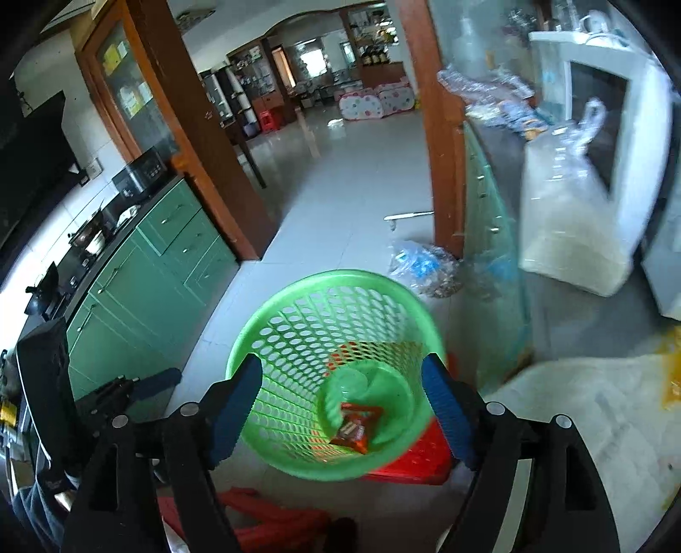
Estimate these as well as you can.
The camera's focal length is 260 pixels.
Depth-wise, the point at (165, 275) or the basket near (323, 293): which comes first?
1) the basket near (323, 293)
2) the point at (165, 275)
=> 1
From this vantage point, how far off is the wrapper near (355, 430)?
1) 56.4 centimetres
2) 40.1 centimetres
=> 2
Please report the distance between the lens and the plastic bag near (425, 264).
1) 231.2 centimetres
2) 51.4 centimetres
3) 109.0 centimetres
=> 3
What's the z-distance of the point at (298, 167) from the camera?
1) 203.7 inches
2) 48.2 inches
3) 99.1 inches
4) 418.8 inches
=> 3
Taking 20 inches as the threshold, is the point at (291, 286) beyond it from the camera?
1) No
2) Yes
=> 1
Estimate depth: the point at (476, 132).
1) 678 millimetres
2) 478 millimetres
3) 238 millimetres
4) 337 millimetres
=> 2
